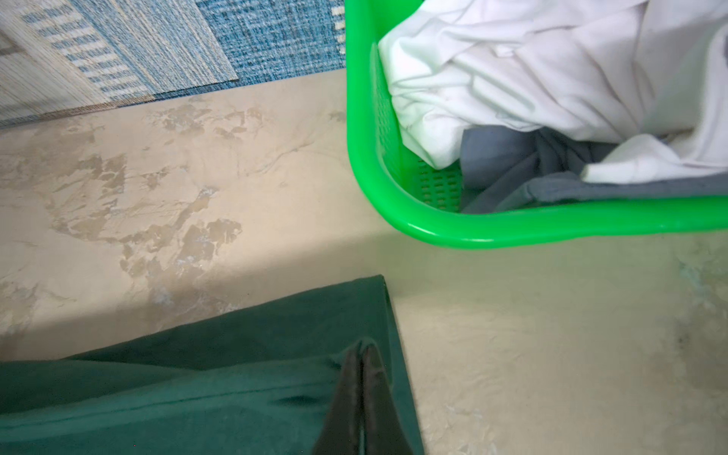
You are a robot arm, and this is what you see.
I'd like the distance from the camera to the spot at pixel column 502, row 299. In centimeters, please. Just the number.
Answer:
19.1
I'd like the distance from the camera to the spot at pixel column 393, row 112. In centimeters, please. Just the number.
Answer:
23.3
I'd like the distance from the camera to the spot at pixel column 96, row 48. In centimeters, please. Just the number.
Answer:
31.0
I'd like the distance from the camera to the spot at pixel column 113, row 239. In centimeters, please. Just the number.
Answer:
26.6
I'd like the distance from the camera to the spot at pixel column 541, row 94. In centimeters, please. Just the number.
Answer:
16.7
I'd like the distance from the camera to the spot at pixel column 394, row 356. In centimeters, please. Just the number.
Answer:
18.7
